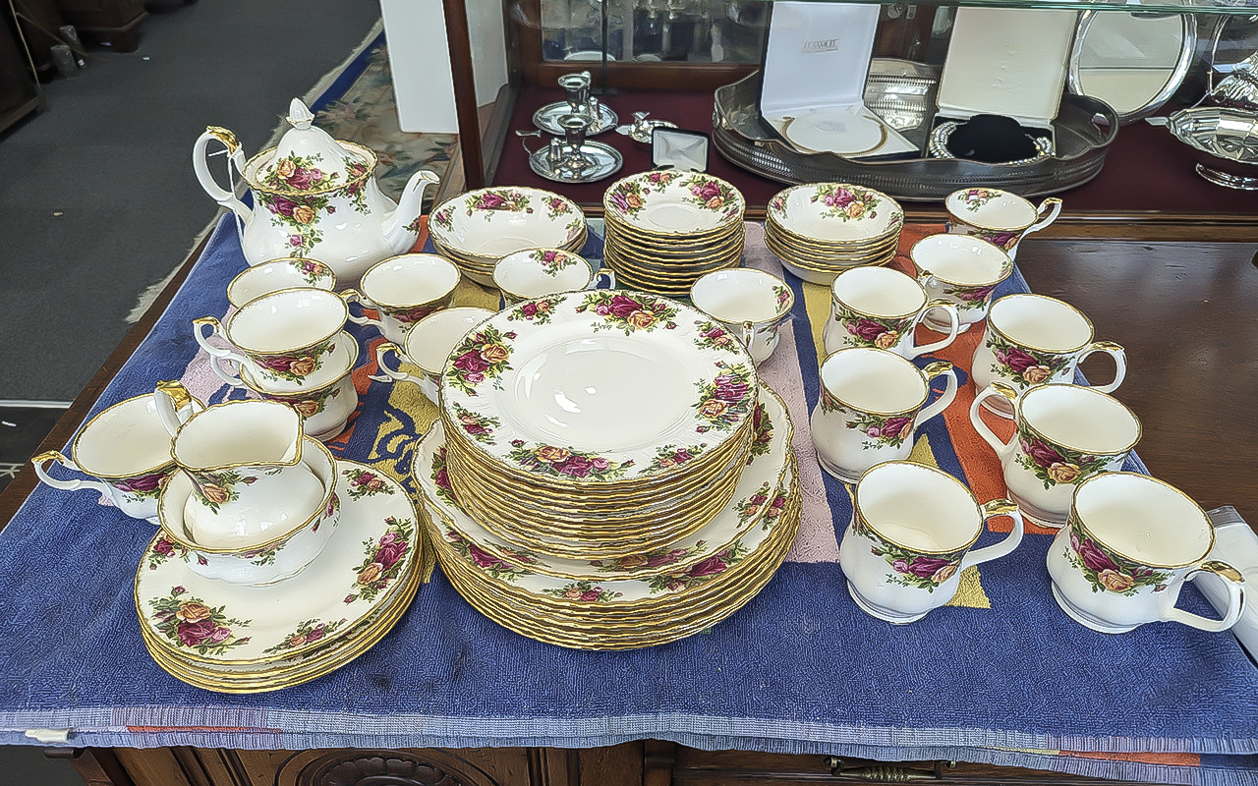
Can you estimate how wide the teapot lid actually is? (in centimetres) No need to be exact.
roughly 10 cm
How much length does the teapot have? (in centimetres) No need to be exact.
roughly 23 cm
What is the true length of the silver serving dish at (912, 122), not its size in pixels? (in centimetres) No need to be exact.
roughly 46 cm
